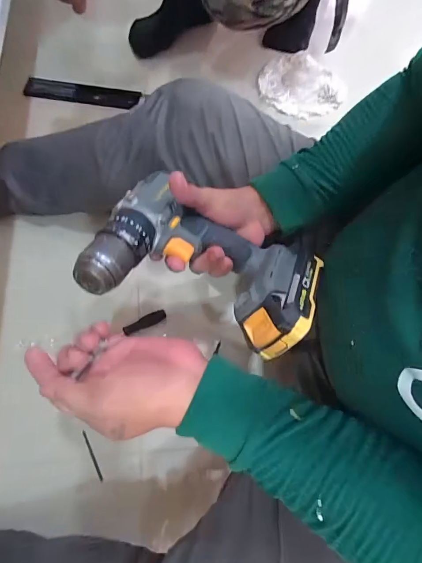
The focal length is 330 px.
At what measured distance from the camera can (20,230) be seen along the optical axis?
1.973ft

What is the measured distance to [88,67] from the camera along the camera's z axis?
31.54 inches

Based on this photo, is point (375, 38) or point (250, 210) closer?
point (250, 210)

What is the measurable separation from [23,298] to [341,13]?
29.53 inches

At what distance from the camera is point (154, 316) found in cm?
56.3

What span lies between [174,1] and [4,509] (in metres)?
1.024

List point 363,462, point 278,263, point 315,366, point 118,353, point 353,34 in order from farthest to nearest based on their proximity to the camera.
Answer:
point 353,34 → point 315,366 → point 278,263 → point 118,353 → point 363,462

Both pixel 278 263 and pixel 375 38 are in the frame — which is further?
pixel 375 38

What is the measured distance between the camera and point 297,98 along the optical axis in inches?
29.38

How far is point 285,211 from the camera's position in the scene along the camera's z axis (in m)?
0.392

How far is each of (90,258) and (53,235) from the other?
0.396 m

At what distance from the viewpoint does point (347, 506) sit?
0.245m

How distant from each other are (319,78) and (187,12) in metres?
0.347

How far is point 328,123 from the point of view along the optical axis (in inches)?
28.84

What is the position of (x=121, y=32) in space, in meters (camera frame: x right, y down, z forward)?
(-0.212, -0.590, 0.793)

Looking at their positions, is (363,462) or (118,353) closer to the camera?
(363,462)

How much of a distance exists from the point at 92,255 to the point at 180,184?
106 millimetres

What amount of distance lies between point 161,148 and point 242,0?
248 mm

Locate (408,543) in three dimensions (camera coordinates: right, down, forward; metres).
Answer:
(0.135, 0.179, 0.228)

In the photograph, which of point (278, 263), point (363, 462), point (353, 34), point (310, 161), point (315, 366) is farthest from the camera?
point (353, 34)

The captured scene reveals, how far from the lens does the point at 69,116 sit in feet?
2.321

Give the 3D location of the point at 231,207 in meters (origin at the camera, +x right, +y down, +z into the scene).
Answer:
(0.022, -0.081, 0.363)

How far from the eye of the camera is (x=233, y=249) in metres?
0.356
